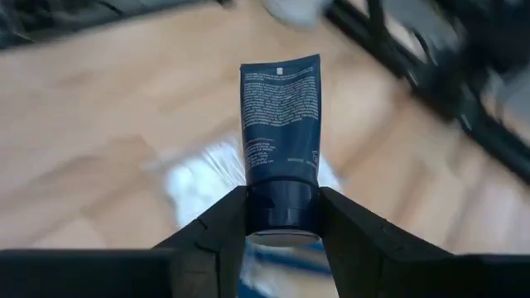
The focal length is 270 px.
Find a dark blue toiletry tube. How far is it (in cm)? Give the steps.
Pixel: (280, 124)
Edges: (243, 150), (319, 150)
Size in the image = 319 − 243 = 76 px
True size ≈ 2.9 cm
Depth = focal length × true size ÷ size in the image = 270 × 2.9 ÷ 76 = 10.3 cm
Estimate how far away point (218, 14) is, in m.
0.396
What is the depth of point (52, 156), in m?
0.228
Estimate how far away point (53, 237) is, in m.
0.199
